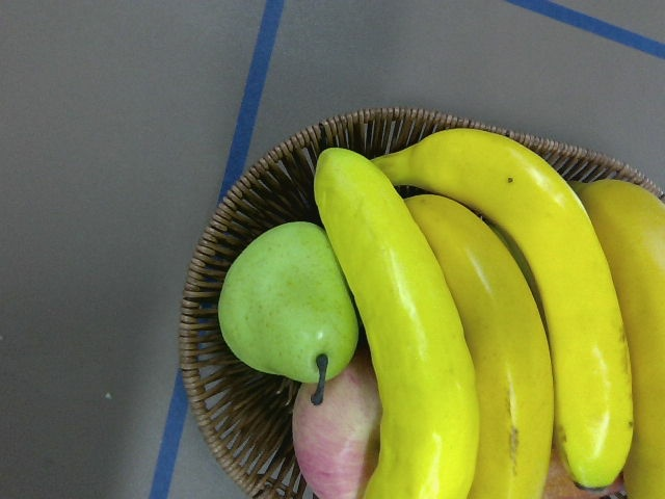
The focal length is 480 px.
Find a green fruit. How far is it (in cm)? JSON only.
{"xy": [287, 311], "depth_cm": 20.1}
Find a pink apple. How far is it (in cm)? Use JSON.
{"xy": [336, 431], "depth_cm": 21.2}
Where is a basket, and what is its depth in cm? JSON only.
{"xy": [241, 405], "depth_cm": 25.5}
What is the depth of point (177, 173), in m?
0.272
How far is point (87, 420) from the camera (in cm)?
26.7
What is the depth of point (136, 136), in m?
0.268
